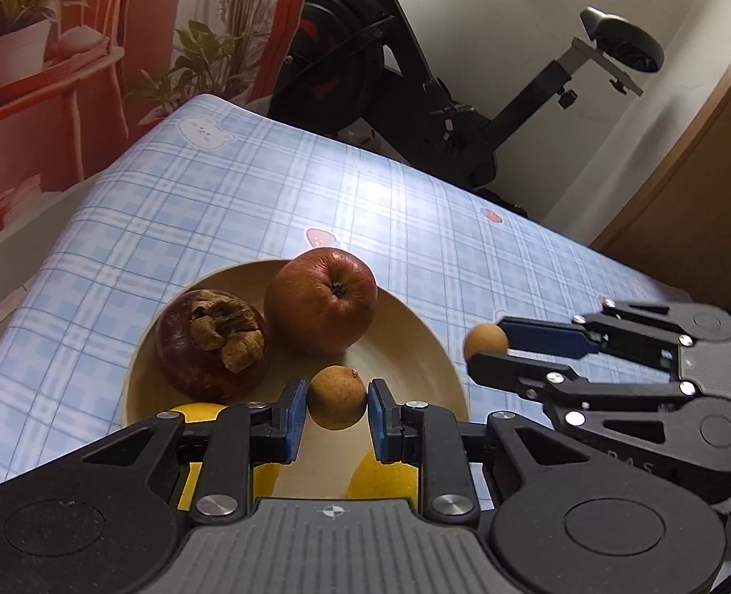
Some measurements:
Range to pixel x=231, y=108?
About 38.7 cm.
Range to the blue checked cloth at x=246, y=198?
About 30.6 cm.
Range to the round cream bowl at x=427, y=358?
About 25.0 cm.
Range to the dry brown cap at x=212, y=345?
About 16.3 cm.
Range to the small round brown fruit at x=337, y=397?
About 14.0 cm.
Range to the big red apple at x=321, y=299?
About 20.0 cm.
